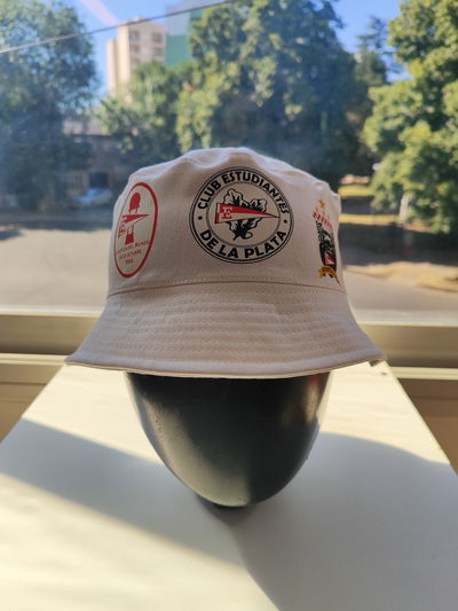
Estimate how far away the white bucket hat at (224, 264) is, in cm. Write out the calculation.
Endpoints: (70, 356), (379, 356)
True size ≈ 24.5 cm
Size in pixels = 379 - 70 = 309 px
Focal length ≈ 420 px
Distance from the camera = focal length × true size / size in pixels = 420 × 24.5 / 309 = 33.3 cm
